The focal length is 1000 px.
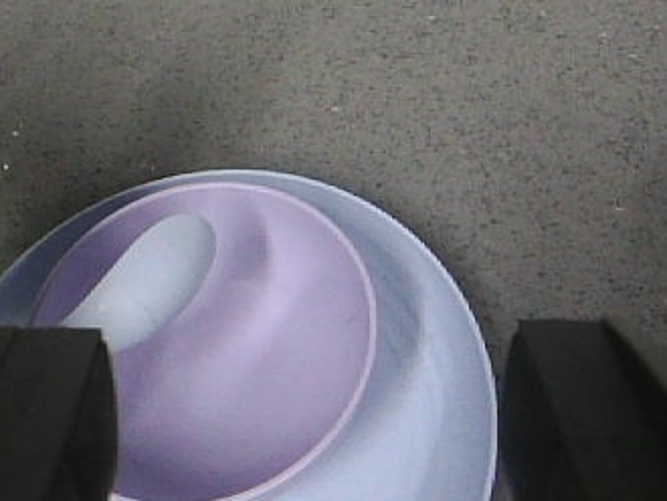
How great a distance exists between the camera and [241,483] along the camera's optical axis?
1.285ft

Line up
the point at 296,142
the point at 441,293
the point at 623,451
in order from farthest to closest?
the point at 296,142 > the point at 441,293 > the point at 623,451

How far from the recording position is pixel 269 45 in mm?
534

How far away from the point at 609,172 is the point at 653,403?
0.392 m

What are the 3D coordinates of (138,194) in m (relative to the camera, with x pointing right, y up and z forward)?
(-0.088, 0.025, 0.455)

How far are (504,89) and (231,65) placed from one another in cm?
14.4

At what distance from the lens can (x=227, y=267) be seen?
43.3 cm

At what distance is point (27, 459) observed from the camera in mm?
90

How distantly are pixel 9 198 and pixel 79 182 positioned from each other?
0.035m

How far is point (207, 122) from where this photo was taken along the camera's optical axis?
1.669 ft

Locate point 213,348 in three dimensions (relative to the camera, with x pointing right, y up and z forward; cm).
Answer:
(-5.0, -4.1, 42.8)

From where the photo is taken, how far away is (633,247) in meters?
0.453

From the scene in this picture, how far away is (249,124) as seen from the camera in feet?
1.659

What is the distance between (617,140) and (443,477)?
7.62 inches

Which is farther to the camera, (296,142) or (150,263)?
(296,142)

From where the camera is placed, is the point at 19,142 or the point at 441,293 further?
the point at 19,142

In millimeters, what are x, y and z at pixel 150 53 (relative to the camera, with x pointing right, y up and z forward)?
(-99, 107, 537)

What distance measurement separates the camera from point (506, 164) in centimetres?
48.1

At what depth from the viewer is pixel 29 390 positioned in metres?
0.099

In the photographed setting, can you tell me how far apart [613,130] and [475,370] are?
160 millimetres

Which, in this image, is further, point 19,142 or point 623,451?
point 19,142

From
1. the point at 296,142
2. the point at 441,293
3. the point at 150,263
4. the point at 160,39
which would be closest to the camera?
the point at 150,263
